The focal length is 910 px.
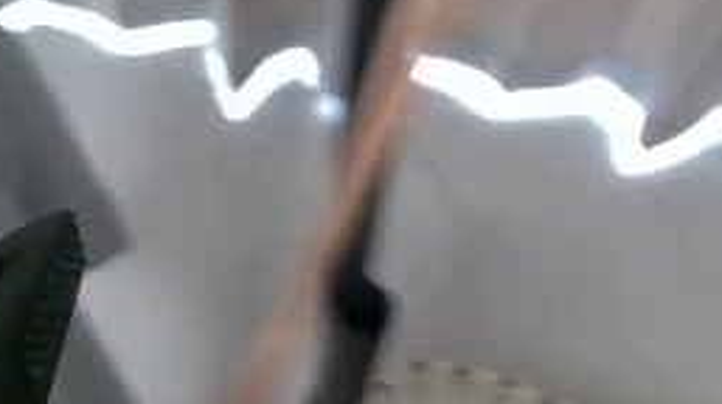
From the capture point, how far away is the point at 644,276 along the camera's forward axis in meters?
1.225

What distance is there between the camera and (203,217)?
1.216 m

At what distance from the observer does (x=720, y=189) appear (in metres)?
1.299

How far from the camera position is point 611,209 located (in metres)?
1.270

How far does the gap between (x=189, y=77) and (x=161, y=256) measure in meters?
0.283

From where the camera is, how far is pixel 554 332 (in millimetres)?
1177

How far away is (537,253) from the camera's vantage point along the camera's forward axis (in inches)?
48.34

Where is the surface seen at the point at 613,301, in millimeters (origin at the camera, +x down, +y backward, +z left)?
(133, -1203, -332)

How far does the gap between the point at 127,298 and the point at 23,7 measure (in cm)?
47.8

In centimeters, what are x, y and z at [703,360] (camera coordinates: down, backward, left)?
(20.7, -117.5, -44.4)

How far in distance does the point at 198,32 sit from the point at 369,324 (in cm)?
98.8

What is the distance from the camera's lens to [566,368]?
1.156 m

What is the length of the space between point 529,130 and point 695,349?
37.9 centimetres

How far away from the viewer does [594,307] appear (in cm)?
119.8

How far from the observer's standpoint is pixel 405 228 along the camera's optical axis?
1233 mm

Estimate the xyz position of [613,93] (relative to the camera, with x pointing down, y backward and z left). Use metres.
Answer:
(-0.153, -1.318, -0.359)

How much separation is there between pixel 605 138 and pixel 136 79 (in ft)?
2.217
